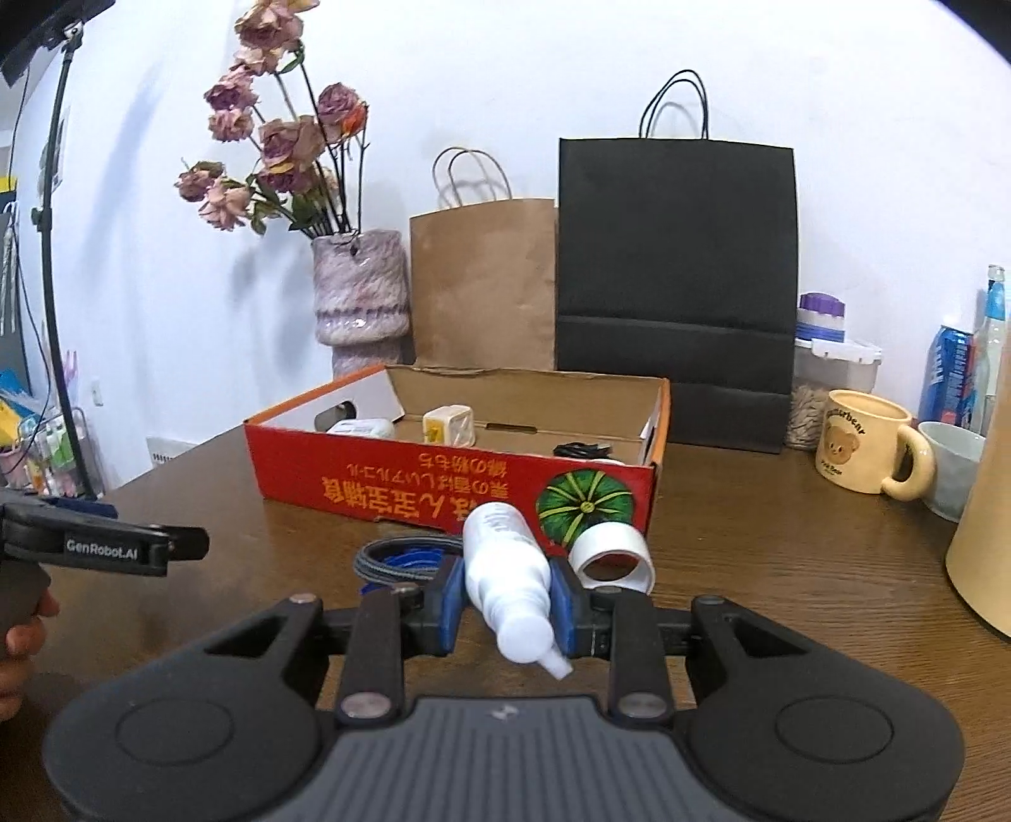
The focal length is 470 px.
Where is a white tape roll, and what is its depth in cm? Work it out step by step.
Position in the image: (608, 537)
Edge pixels: (570, 552), (651, 559)
Size in the image = √((651 - 570)² + (559 - 552)²) = 81 px
Actual size ≈ 4.3 cm
Depth = focal length × actual size / size in the image = 470 × 4.3 / 81 = 25.0 cm
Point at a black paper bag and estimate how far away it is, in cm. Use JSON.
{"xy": [675, 235], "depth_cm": 41.0}
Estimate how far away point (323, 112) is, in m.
0.380
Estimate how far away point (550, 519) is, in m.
0.284
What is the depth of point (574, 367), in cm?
49.3
